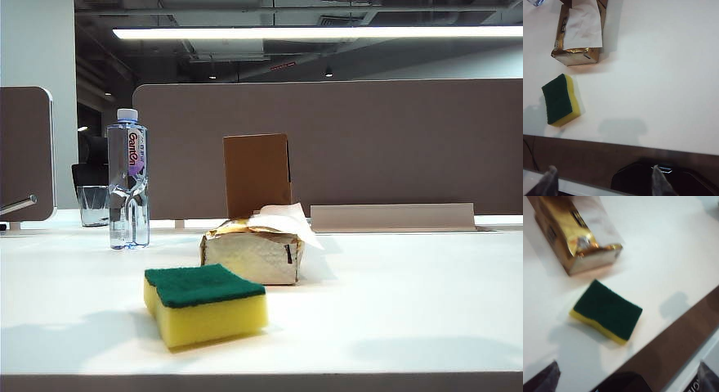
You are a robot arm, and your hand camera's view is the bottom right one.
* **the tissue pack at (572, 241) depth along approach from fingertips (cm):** 23.3
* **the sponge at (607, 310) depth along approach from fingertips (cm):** 18.5
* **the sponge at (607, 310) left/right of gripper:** left
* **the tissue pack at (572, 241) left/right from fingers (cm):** 10.9 left
